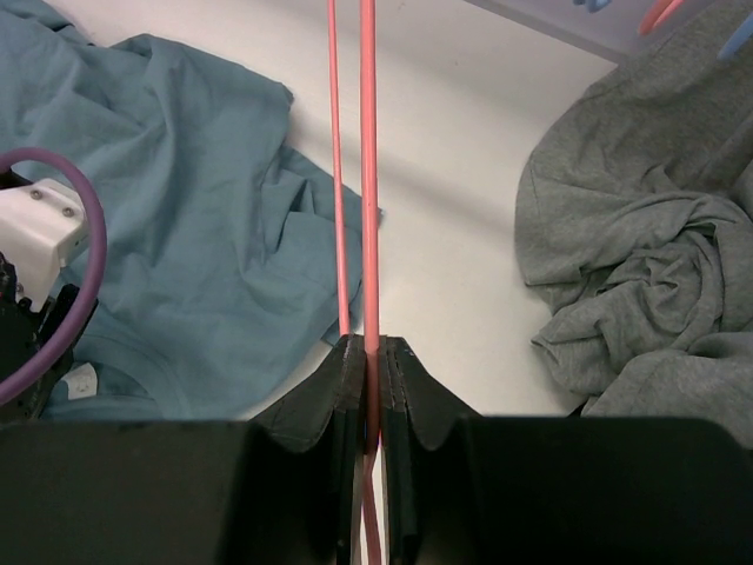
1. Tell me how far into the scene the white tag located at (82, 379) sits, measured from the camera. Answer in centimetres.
39.2
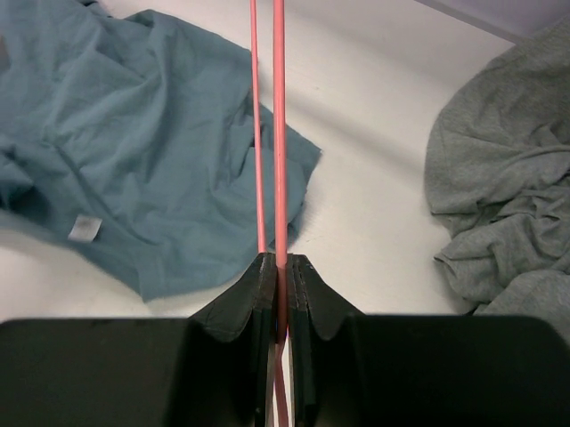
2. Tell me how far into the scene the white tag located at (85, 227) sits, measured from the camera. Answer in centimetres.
40.0
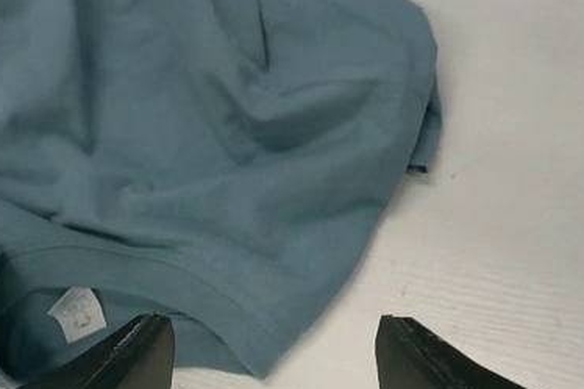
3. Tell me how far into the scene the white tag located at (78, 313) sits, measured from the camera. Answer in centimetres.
33.2
